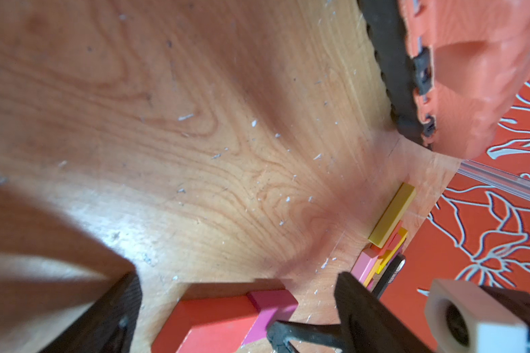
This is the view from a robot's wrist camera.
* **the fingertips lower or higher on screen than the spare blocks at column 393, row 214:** lower
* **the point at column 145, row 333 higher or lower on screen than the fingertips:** lower
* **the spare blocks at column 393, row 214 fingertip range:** 297 millimeters
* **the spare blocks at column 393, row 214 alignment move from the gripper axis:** right by 211 millimeters, down by 115 millimeters
